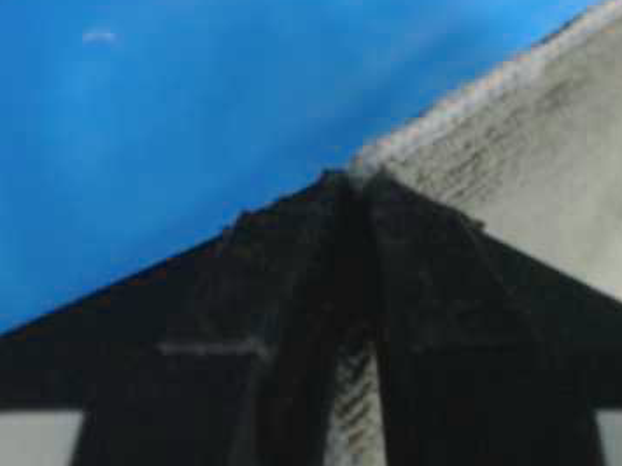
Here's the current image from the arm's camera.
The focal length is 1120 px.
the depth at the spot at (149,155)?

approx. 48.7 centimeters

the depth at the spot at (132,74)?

approx. 49.6 centimeters

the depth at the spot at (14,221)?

approx. 45.5 centimeters

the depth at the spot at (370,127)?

approx. 53.9 centimeters

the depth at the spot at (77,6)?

approx. 49.6 centimeters

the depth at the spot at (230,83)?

approx. 51.5 centimeters

